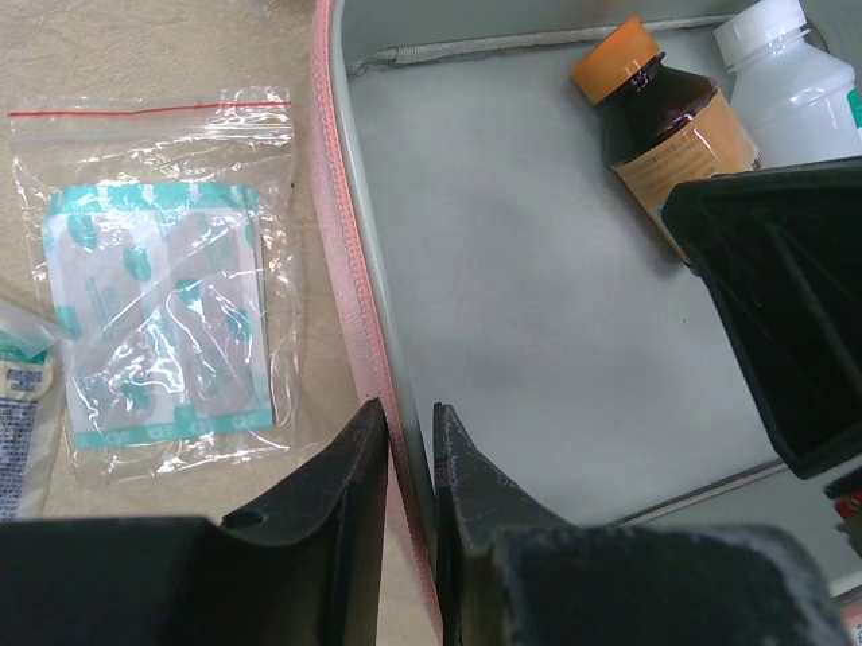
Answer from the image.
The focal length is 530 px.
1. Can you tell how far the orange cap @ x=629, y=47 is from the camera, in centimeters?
The depth is 18.6 centimeters.
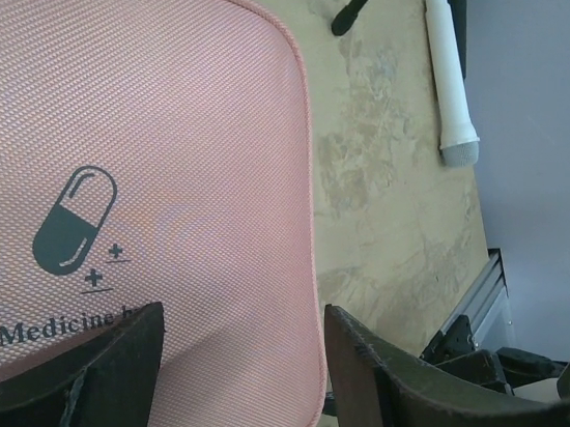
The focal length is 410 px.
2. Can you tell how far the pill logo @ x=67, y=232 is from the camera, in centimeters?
The depth is 12.7 centimeters.
